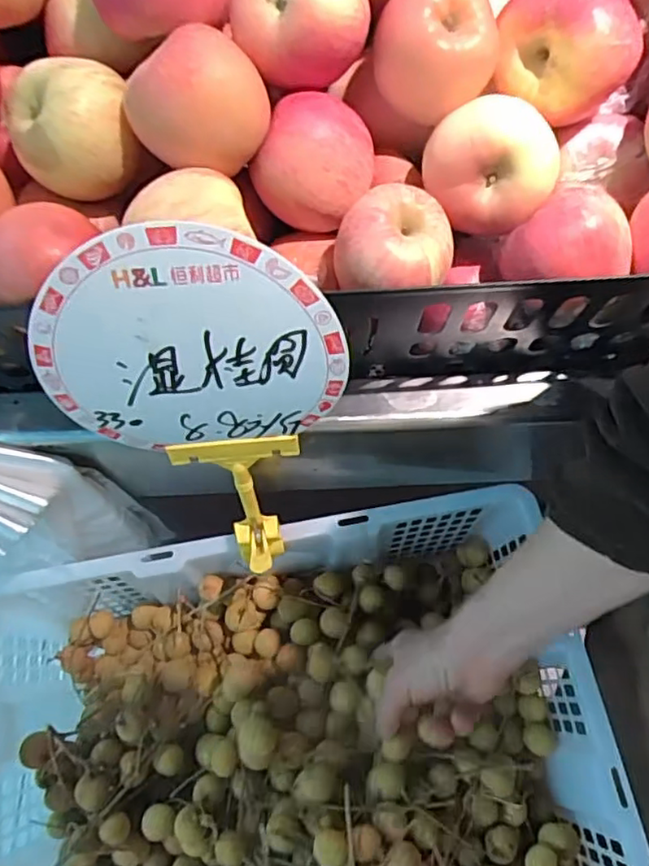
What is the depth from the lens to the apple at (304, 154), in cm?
36.6
